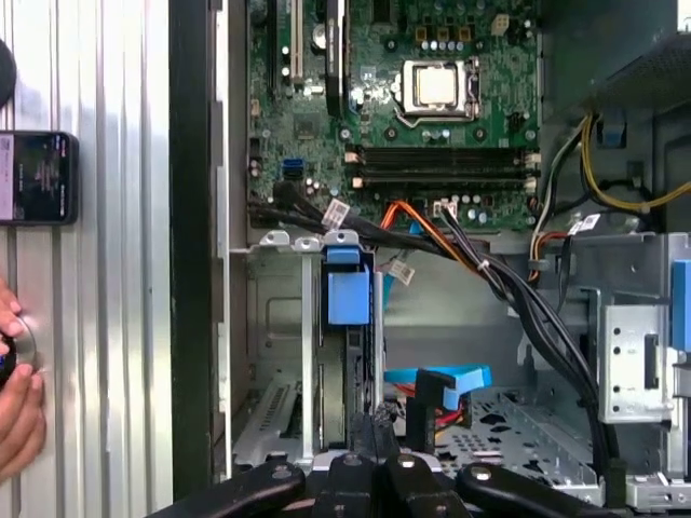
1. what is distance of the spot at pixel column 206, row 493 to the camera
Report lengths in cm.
About 9.8 cm.
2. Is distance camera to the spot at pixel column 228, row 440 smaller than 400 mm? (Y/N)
Y
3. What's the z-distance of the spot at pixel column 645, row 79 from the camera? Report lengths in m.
Somewhere near 0.280 m.
